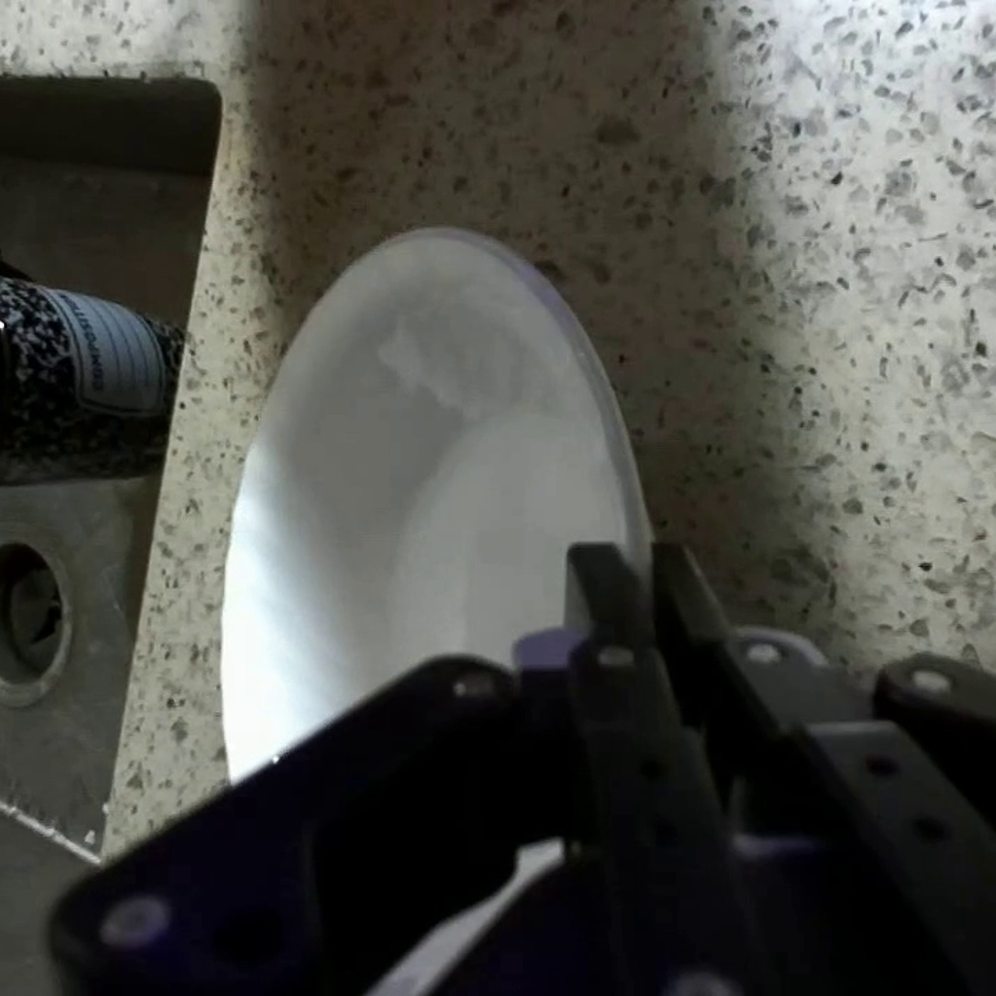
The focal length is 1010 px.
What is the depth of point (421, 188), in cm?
29.3
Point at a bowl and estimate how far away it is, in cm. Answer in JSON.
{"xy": [422, 483], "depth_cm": 24.0}
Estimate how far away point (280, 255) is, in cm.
31.8
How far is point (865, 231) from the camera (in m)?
0.236
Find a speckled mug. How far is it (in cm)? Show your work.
Pixel: (47, 393)
Endpoints: (7, 484), (41, 285)
Apparent span = sqrt((41 - 7)^2 + (484 - 285)^2) = 202 px
Real span: about 8.1 cm
Depth = focal length * real span / apparent span = 1010 * 8.1 / 202 = 40.5 cm
